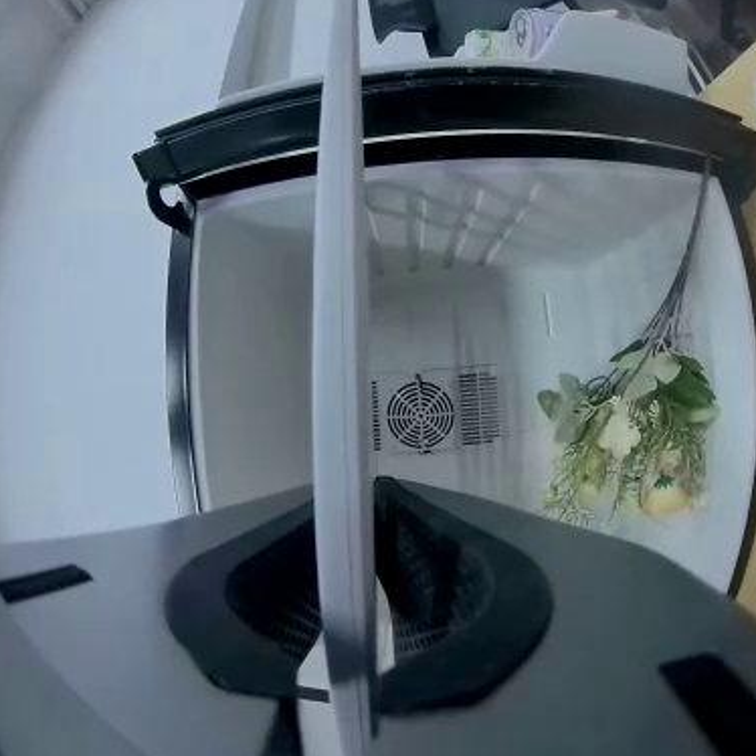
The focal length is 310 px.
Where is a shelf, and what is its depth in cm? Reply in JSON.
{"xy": [342, 334], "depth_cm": 8.5}
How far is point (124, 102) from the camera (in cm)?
73.7
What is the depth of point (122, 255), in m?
0.645
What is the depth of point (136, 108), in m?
0.719
